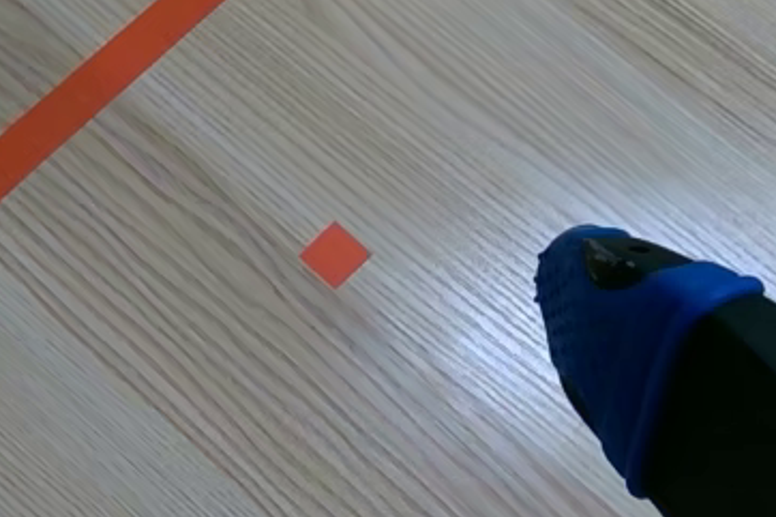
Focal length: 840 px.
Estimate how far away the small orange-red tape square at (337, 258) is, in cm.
31.3
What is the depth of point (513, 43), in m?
0.352
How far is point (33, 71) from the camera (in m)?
0.328
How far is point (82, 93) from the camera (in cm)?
32.7
